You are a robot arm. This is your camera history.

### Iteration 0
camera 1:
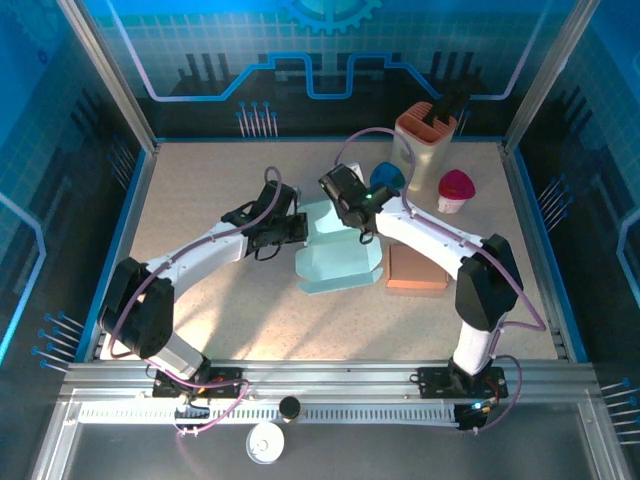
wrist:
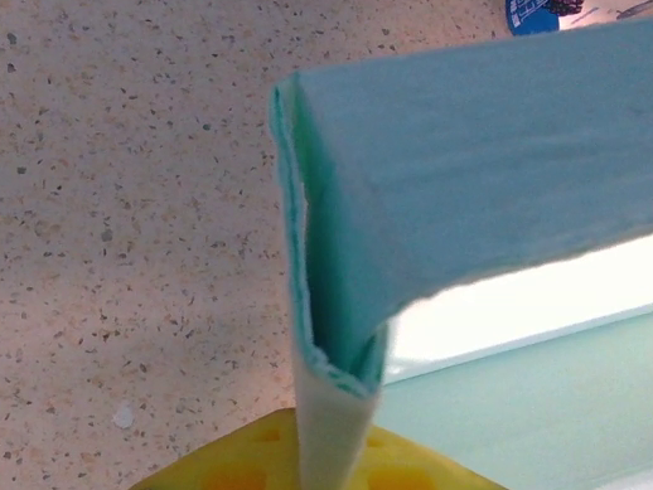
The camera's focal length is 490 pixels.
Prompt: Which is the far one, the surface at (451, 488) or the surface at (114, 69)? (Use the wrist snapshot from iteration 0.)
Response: the surface at (114, 69)


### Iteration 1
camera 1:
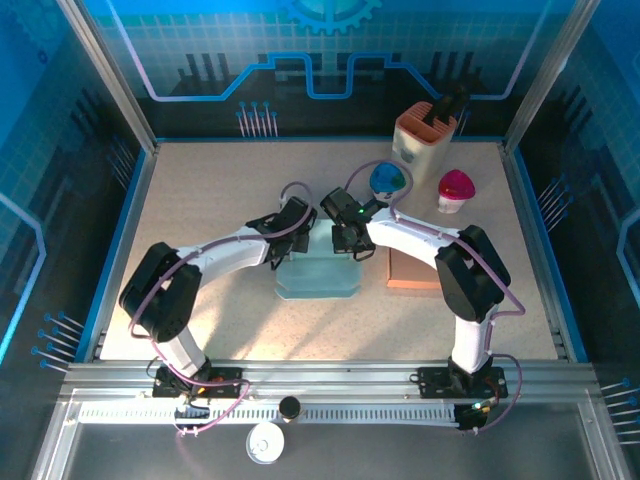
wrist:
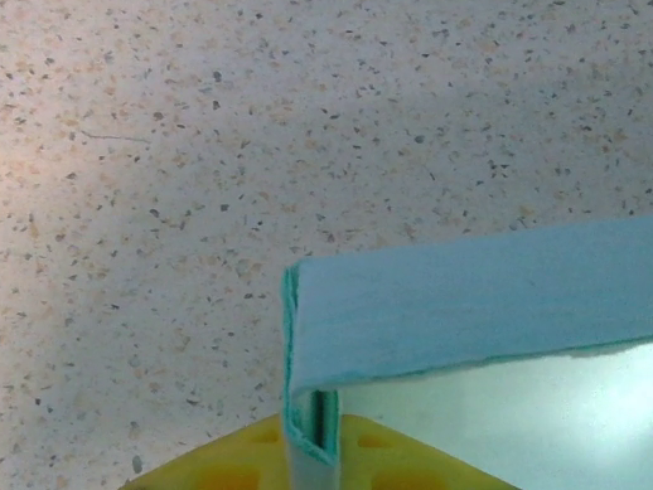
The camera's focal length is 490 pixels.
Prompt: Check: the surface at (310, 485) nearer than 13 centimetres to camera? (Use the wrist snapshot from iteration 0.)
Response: yes

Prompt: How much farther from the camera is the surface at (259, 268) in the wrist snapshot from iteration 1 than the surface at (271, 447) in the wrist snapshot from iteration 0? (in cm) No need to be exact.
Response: 10 centimetres

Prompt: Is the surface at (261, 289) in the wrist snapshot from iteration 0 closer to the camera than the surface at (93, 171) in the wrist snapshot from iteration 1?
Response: no

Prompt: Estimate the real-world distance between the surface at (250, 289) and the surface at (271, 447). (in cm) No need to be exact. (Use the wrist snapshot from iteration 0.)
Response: approx. 14 centimetres

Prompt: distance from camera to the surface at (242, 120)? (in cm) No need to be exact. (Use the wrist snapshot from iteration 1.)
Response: approx. 18 centimetres

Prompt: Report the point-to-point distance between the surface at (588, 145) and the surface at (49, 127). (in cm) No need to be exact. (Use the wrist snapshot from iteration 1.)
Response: approx. 20 centimetres

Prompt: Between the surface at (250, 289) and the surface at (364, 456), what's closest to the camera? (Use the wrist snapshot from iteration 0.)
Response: the surface at (364, 456)

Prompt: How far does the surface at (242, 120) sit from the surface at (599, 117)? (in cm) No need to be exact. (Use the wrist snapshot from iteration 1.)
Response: approx. 13 centimetres

